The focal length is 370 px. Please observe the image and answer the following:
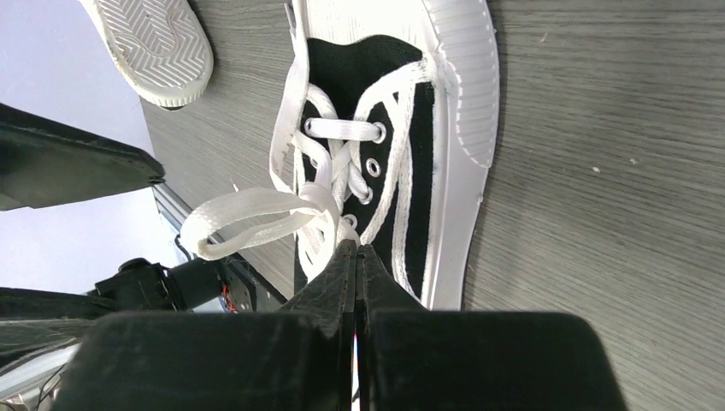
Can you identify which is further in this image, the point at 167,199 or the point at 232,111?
the point at 167,199

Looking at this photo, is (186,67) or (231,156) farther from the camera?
(231,156)

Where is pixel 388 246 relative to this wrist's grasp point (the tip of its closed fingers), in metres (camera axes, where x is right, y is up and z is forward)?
(0.013, 0.000, 0.009)

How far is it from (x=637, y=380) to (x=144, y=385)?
0.183 metres

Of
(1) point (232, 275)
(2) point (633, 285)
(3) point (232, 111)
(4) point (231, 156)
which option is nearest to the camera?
(2) point (633, 285)

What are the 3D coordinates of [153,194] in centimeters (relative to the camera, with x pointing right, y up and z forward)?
(-41.6, 2.4, 72.4)

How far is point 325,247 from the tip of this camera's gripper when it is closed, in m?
0.021

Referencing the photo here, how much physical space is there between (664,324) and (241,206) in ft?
0.520

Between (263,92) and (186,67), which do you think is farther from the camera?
(186,67)

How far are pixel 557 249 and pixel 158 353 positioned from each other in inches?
6.24

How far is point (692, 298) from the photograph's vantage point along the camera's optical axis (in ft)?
0.411

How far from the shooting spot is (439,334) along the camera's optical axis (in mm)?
33

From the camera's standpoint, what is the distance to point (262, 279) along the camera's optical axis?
1.425 feet

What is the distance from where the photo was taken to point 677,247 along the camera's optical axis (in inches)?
4.87

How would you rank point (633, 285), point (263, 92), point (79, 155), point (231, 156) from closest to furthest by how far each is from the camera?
point (79, 155) < point (633, 285) < point (263, 92) < point (231, 156)

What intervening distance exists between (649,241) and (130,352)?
0.155m

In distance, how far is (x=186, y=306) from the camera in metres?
0.476

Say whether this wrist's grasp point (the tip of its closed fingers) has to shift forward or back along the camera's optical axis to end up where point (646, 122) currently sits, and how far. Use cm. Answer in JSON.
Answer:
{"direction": "back", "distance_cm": 3.1}

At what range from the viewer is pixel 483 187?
16.4 cm

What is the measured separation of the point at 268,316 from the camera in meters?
0.034

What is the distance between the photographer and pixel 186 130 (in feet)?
1.513

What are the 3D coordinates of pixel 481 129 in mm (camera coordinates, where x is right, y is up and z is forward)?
(46, 31, 146)

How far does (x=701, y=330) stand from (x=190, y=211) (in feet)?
1.922

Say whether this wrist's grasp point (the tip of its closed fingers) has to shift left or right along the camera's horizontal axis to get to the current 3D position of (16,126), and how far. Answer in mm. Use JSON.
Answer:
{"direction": "left", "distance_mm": 99}

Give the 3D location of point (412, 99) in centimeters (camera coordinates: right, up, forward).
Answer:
(1.8, 3.9, 13.6)

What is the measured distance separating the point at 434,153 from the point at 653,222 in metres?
0.079

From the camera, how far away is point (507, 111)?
15.2 centimetres
